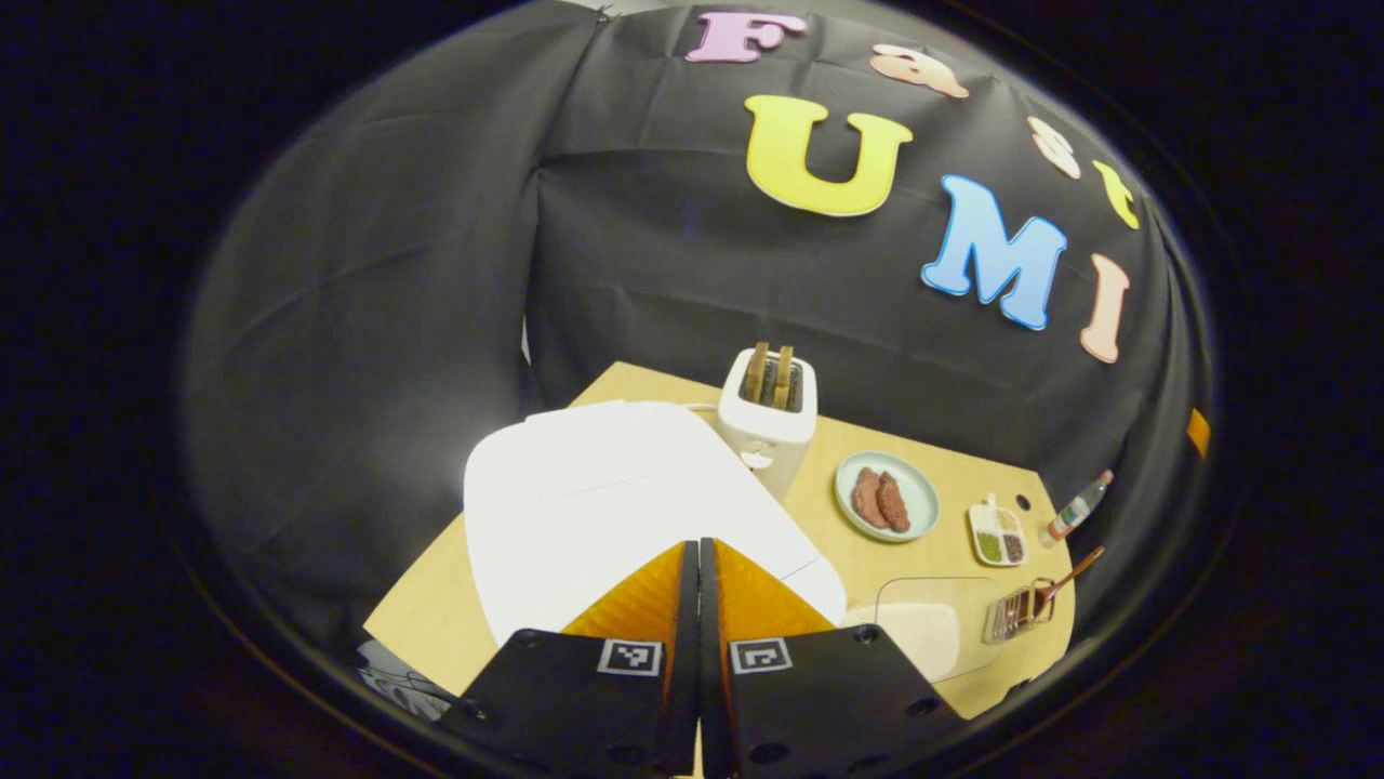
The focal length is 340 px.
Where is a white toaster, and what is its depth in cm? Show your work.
Pixel: (766, 434)
Opposite edges: (719, 401), (811, 438)
Size in pixels = sqrt((811 - 719)^2 + (438 - 401)^2) = 99 px
Actual size: about 13.6 cm
Distance = focal length * actual size / size in pixels = 340 * 13.6 / 99 = 46.7 cm
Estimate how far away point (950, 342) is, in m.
0.610
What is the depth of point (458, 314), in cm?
64.9
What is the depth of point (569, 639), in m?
0.065
